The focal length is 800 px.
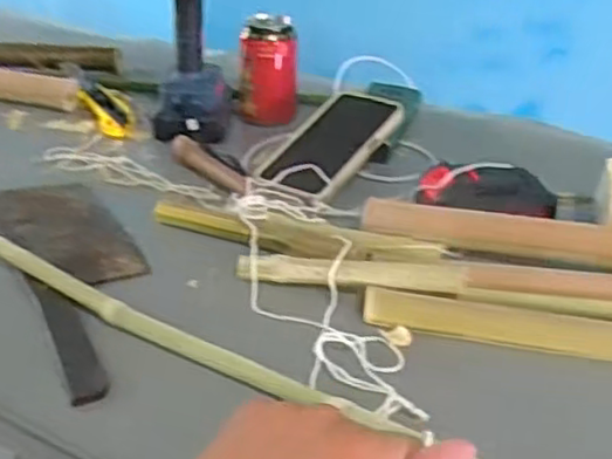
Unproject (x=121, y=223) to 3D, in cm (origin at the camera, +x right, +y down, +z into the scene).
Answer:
(-15.9, -0.6, 69.7)

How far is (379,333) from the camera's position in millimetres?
560

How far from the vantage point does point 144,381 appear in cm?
51.3

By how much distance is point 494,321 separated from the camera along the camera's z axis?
1.868 feet

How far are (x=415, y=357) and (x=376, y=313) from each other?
4.9cm

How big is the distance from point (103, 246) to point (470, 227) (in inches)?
11.86

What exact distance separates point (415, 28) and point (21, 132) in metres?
0.859

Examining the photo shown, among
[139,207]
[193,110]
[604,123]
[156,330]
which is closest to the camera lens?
[156,330]

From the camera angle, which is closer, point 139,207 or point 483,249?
point 483,249

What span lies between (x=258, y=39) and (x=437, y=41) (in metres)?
0.706

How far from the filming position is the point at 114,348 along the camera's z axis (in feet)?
1.767

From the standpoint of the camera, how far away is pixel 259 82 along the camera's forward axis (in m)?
0.886

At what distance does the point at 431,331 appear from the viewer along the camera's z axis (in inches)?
22.25

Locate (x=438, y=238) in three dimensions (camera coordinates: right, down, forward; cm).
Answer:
(10.9, 0.7, 65.5)

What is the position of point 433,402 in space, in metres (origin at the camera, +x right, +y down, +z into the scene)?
(0.080, 0.108, 0.498)

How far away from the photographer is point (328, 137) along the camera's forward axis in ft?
2.580

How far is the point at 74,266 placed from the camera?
2.053 ft

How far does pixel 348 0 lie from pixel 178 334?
1.170 metres

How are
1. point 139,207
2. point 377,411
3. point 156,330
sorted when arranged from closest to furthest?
point 377,411 → point 156,330 → point 139,207

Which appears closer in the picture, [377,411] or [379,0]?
[377,411]

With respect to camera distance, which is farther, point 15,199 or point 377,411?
point 15,199

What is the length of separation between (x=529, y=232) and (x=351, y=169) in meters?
0.185

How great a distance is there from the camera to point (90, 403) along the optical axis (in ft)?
1.629
